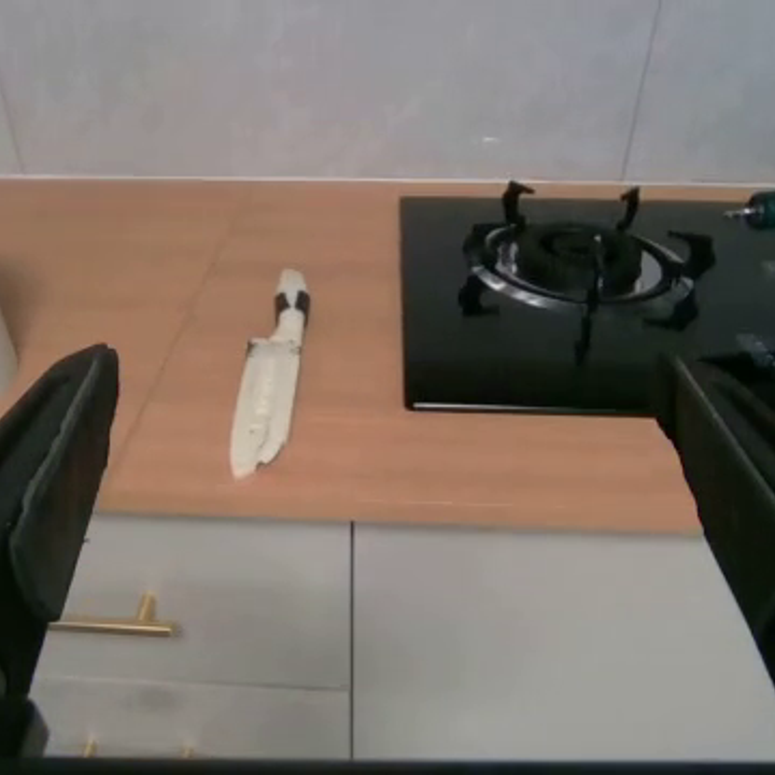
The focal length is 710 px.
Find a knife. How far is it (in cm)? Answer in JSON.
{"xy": [261, 429], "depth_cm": 46.4}
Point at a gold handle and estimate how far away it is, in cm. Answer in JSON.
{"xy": [141, 625], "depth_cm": 56.1}
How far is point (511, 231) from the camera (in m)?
0.70
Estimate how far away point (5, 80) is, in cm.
88.6
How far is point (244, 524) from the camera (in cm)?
48.4
